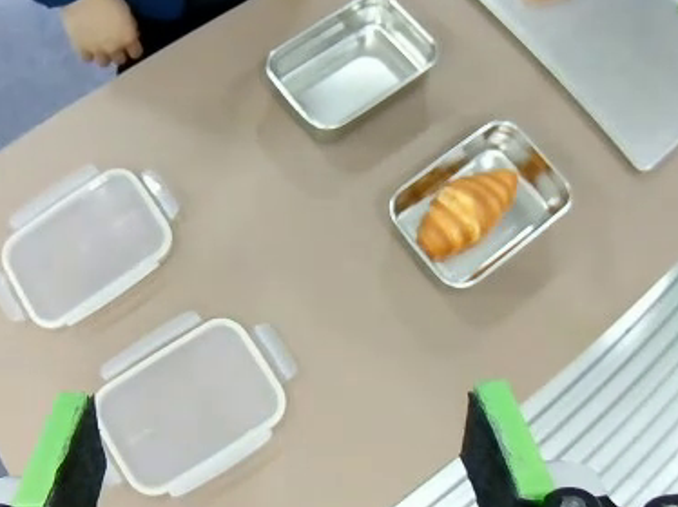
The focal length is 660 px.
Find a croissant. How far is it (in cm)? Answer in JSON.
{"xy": [472, 203], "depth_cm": 67.4}
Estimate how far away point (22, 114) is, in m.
1.802
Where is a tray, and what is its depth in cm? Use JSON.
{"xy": [649, 71], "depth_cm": 78.1}
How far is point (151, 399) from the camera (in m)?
0.670
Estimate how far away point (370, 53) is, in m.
0.802
